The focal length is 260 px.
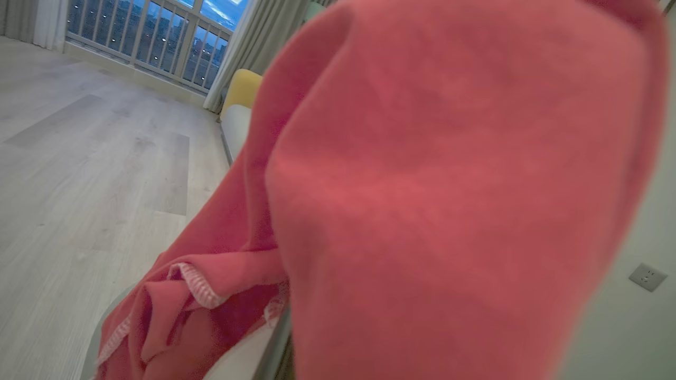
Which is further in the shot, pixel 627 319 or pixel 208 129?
pixel 208 129

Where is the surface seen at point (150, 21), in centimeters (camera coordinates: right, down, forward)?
(-228.2, -207.3, 311.9)

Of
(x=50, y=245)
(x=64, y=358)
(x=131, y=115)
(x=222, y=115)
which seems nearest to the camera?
(x=64, y=358)

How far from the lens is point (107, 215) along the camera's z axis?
3.331 feet

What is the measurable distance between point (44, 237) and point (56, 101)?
4.792ft

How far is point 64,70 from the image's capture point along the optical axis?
226.7 centimetres

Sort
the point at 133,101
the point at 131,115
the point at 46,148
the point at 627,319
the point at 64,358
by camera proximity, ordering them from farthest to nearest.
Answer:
the point at 133,101
the point at 131,115
the point at 46,148
the point at 627,319
the point at 64,358

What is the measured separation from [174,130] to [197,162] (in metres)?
0.61

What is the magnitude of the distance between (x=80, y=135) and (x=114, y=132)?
24.5 centimetres

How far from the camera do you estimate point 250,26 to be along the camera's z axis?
3301 mm

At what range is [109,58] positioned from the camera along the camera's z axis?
290.3 cm

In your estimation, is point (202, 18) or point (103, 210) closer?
point (103, 210)

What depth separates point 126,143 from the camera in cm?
161.7

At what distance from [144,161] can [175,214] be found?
0.56 metres

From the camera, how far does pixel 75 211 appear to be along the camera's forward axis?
0.95 m

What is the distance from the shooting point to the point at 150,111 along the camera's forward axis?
2.35 meters

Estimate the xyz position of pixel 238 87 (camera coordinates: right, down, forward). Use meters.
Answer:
(-1.054, -1.109, 2.801)

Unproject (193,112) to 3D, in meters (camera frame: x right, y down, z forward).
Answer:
(-1.672, -0.910, 3.036)

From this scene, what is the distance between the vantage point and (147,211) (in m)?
1.15

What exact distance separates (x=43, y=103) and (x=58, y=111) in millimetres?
114

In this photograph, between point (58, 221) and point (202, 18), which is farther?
point (202, 18)

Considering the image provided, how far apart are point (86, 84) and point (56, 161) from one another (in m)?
1.64

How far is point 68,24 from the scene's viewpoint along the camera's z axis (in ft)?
9.00
